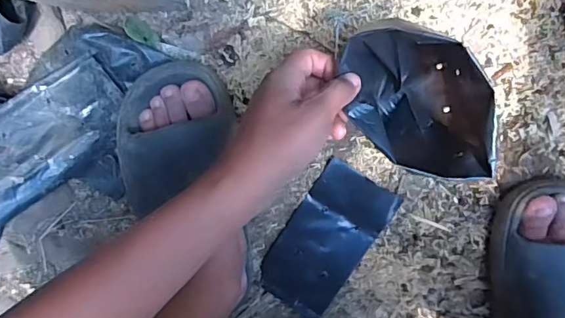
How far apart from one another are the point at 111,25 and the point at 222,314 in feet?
1.024

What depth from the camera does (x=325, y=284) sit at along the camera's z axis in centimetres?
54.8

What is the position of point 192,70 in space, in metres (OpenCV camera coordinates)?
(-0.085, -0.084, 0.451)

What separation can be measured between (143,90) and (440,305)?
402mm

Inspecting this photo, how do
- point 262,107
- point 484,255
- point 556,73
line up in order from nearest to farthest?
point 262,107 → point 556,73 → point 484,255

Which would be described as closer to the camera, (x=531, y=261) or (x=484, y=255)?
(x=531, y=261)

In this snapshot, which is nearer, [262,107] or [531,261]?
[262,107]

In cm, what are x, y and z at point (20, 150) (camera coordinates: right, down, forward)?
(-25.5, -0.8, 46.2)

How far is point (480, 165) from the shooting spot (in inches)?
13.86

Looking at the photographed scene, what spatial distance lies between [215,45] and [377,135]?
203mm

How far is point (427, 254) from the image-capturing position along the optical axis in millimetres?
531

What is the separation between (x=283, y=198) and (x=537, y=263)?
0.849 feet

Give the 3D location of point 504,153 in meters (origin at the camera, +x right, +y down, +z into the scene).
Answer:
(0.224, -0.006, 0.480)

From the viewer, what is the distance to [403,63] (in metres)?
0.410

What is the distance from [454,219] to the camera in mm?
515

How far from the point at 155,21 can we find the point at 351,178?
26.7cm

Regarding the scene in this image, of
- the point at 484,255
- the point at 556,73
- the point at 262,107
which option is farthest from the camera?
the point at 484,255

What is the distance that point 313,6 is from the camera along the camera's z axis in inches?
17.52

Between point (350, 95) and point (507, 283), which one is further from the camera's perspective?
point (507, 283)

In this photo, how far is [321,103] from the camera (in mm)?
322

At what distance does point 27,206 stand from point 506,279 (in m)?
0.498

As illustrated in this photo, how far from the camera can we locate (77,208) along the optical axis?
20.56 inches

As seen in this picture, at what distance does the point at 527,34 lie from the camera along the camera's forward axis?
43.6cm
